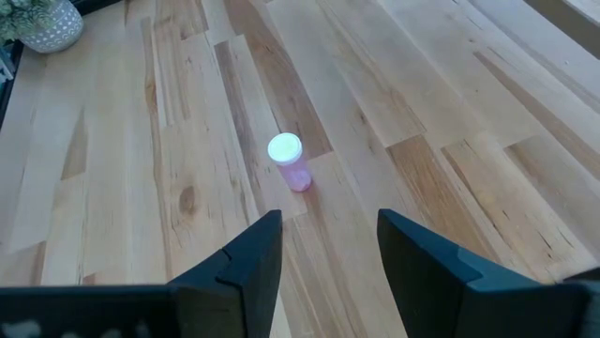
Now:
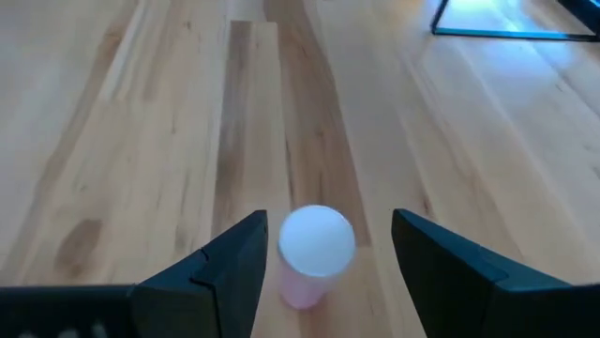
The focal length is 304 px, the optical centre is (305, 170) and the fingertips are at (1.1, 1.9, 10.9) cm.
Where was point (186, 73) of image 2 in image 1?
[201, 93]
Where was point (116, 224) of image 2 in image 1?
[199, 185]
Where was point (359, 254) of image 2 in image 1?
[327, 157]
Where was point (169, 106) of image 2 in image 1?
[199, 117]
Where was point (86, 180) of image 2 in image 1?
[175, 170]
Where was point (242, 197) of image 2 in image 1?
[257, 151]
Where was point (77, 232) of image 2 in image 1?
[183, 194]
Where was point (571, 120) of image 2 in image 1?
[460, 24]
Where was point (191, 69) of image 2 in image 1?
[203, 89]
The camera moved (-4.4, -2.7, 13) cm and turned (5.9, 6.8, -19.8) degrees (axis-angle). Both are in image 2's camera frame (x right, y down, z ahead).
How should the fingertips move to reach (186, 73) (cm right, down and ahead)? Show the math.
Match in image 1: (201, 93)
Lens distortion: small
Without the rotation = (201, 93) rotated by (-5.9, -6.8, 19.8) degrees = (191, 85)
Parallax in y = 85 − 73 = 12 px
Pixels from centre = 85 − 170 = -85 px
Depth = (focal length × move down − pixels from centre × move ahead) / parallax = (304 × (-2.7) − (-85) × 13) / 12 = (-820.8 − (-1105)) / 12 = 284.2 / 12 = 23.7 cm
Right of the camera ≈ -9.4 cm
Down from the camera ≈ -7.7 cm
From the fingertips = (right, down, depth) − fingertips = (-9.4, -7.7, 23.7) − (1.1, 1.9, 10.9) = (-10.5, -9.6, 12.8) cm
Would the fingertips close on that exact spot? no
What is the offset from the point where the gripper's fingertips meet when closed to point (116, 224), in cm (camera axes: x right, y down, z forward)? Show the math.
Match in image 1: (199, 185)
Lens distortion: small
Without the rotation = (199, 185) rotated by (-5.9, -6.8, 19.8) degrees = (152, 172)
Parallax in y = 172 − 224 = -52 px
Pixels from centre = 172 − 170 = 2 px
Depth = (focal length × move down − pixels from centre × move ahead) / parallax = (304 × (-2.7) − 2 × 13) / (-52) = (-820.8 − 26) / (-52) = -846.8 / (-52) = 16.3 cm
Right of the camera = (x − centre x) × depth / focal length = (116 − 305) × 16.3 / 304 = -10.1 cm
Down from the camera = (y − centre y) × depth / focal length = (224 − 170) × 16.3 / 304 = 2.9 cm
From the fingertips = (right, down, depth) − fingertips = (-10.1, 2.9, 16.3) − (1.1, 1.9, 10.9) = (-11.2, 1.0, 5.4) cm
Would the fingertips close on that exact spot? no
